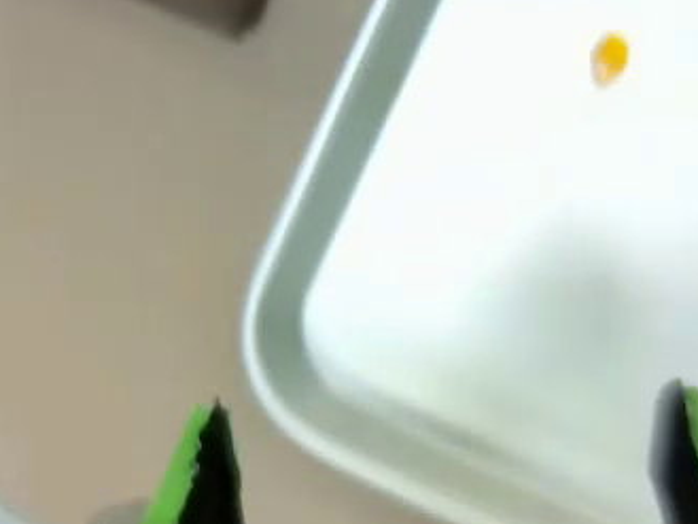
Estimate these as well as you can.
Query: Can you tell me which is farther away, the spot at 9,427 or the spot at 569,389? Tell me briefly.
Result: The spot at 9,427, I'd say.
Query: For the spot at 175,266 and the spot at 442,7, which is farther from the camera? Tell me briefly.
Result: The spot at 175,266 is further away.
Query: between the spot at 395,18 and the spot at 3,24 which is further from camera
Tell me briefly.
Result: That would be the spot at 3,24.
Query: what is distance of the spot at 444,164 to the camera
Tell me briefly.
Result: It's about 27.8 centimeters away.
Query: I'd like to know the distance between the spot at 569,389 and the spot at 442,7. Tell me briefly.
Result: The distance is about 14.8 centimeters.
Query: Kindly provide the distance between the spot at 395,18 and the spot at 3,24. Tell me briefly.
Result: The distance is about 18.1 centimeters.
